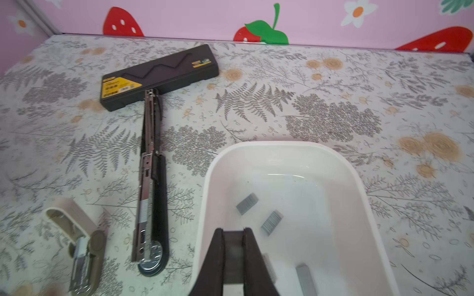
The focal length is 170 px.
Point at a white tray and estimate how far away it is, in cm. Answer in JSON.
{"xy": [303, 181], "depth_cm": 23.6}
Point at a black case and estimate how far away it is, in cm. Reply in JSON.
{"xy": [168, 73], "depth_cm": 35.3}
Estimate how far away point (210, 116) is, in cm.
31.7
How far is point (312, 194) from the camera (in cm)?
22.7
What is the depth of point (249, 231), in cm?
8.9
